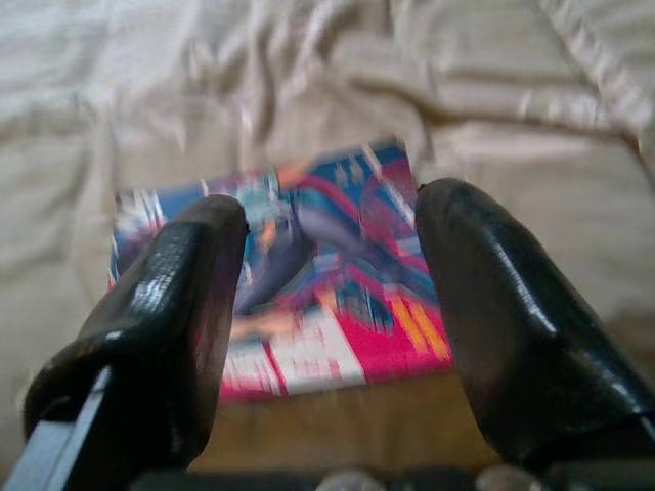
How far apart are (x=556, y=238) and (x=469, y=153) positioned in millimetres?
79

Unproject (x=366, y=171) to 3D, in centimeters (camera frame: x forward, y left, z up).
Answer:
(27.1, -2.8, 4.6)

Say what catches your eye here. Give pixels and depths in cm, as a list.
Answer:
- comic book (306, 276): 24.4 cm

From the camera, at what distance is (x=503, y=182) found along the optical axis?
26.3 centimetres

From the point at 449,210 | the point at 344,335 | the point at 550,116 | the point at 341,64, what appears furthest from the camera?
the point at 341,64

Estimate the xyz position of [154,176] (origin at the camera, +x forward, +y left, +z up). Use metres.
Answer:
(0.308, 0.129, 0.049)

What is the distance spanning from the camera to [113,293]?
0.197 ft

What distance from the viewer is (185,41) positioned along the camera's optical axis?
36.6 cm

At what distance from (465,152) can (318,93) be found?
0.121 meters

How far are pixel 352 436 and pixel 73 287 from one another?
8.31 inches

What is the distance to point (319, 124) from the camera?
1.001 ft

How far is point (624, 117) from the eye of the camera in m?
0.254

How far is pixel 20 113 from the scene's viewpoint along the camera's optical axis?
1.192 feet

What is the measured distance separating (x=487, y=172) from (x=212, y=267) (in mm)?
243

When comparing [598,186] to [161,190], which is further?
[161,190]

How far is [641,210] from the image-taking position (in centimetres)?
23.8

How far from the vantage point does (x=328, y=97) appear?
1.031 ft
